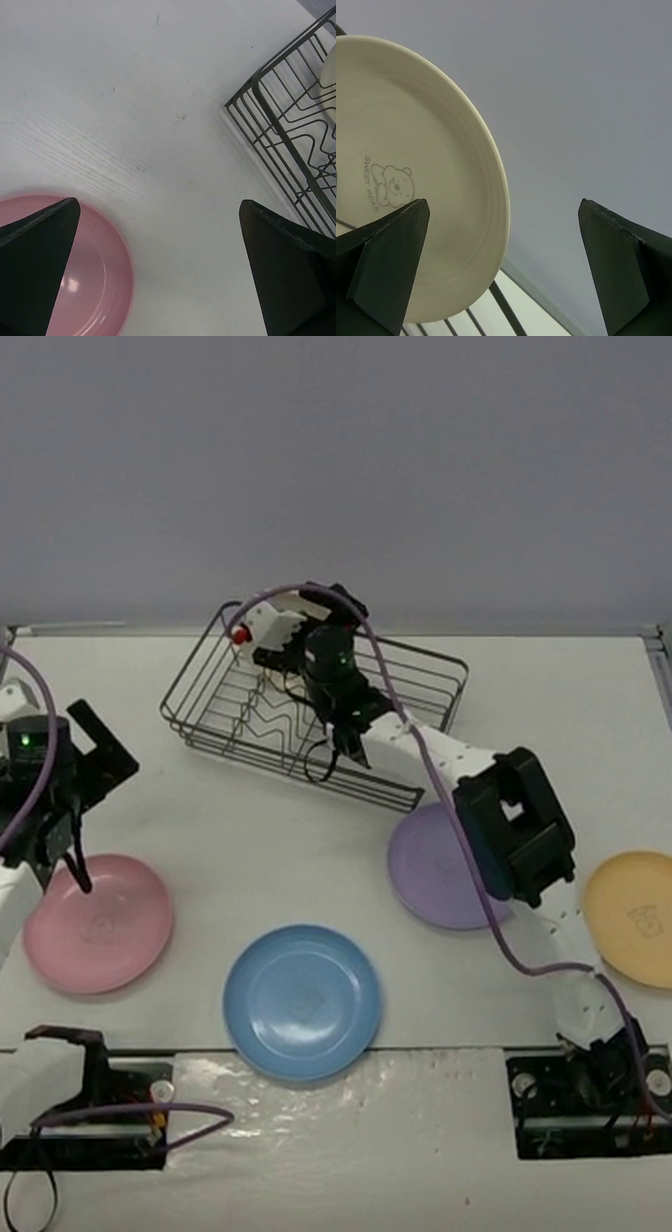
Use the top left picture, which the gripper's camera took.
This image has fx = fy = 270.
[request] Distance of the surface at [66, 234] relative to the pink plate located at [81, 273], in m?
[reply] They're about 0.195 metres apart.
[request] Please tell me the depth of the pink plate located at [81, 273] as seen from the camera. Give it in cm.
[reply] The pink plate located at [81, 273] sits about 30.1 centimetres away.
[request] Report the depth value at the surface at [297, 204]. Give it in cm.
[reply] I'd estimate 40.8 centimetres.
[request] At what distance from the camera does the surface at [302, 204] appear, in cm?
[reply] Close to 39.6 centimetres.
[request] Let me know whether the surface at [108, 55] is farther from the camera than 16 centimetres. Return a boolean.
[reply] True
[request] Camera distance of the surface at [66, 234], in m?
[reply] The depth is 0.132 metres.
